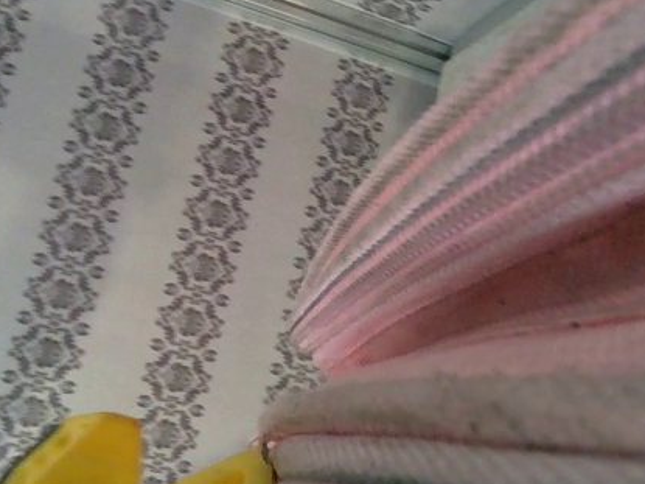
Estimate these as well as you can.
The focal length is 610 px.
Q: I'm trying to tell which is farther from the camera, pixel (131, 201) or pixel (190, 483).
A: Pixel (131, 201)
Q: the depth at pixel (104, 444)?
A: 22.7 cm
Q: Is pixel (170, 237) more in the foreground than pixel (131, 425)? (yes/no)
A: No
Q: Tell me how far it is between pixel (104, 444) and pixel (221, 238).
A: 44.3 cm
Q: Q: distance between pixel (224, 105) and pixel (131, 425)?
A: 49.6 cm
